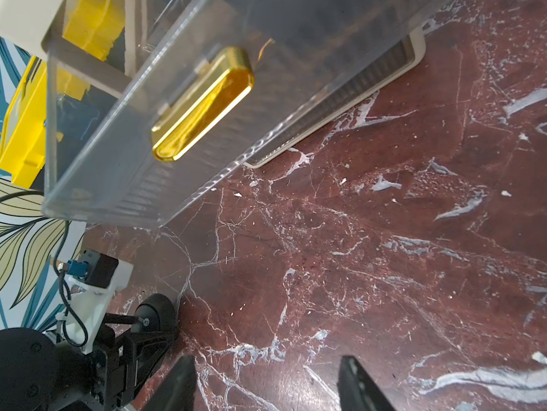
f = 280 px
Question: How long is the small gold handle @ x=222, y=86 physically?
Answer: 4.9 cm

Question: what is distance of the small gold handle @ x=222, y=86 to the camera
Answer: 9.2 cm

